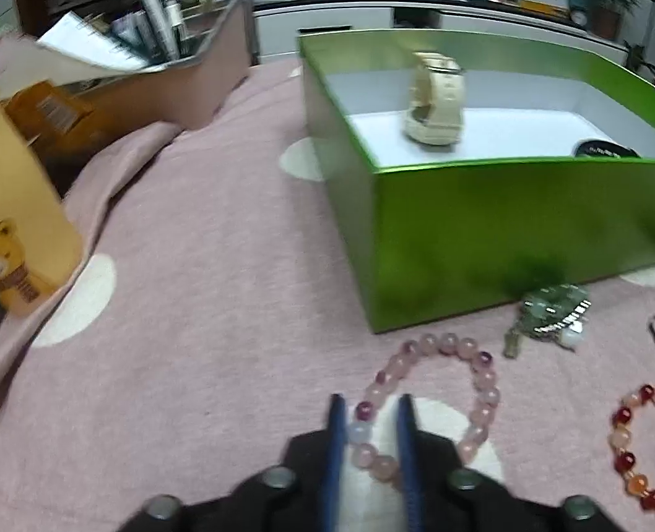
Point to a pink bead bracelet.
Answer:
(478, 373)

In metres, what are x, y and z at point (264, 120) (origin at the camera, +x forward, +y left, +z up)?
(0.301, 0.055, 0.123)

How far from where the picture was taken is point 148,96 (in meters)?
0.277

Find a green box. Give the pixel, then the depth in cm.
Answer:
(524,225), 11.7 cm

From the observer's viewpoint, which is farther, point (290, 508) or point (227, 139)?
point (227, 139)

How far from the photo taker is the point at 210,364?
0.472 ft

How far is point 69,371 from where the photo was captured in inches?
5.69

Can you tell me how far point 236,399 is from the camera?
133 millimetres

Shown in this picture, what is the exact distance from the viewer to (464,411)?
4.74 inches

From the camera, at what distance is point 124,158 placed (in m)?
0.244

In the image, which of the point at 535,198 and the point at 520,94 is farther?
the point at 520,94

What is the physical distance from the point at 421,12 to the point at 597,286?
1.879m

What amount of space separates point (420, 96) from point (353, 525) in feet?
0.859

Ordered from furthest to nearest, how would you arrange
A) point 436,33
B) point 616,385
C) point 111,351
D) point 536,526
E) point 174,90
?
point 174,90, point 436,33, point 111,351, point 616,385, point 536,526

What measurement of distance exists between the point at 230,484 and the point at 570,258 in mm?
158

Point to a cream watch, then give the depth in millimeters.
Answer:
[434, 103], 213 millimeters

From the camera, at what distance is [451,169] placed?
0.097 m

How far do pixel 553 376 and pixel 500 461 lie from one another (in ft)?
0.141

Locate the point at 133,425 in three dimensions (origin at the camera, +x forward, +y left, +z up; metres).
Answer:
(0.126, 0.078, -0.059)

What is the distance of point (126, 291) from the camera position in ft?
0.580

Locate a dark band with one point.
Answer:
(606, 150)
